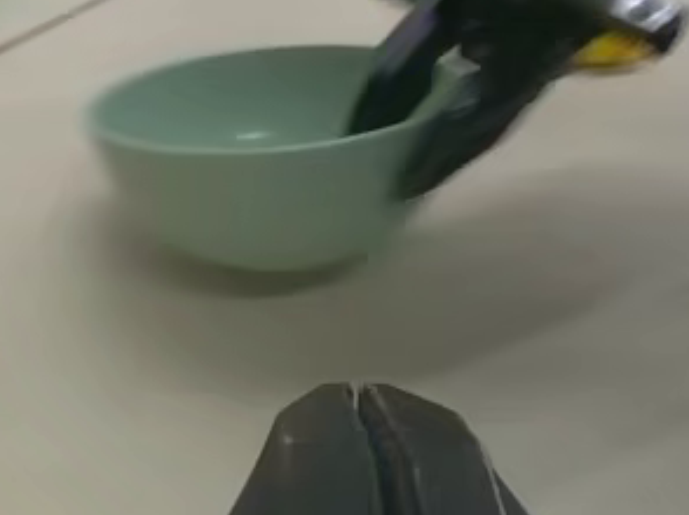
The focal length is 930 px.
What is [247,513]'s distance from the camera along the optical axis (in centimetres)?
7.0

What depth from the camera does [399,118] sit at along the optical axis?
1.080 ft

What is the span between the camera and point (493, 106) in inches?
11.72

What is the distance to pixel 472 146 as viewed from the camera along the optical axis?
29.9 cm

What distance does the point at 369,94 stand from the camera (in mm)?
329
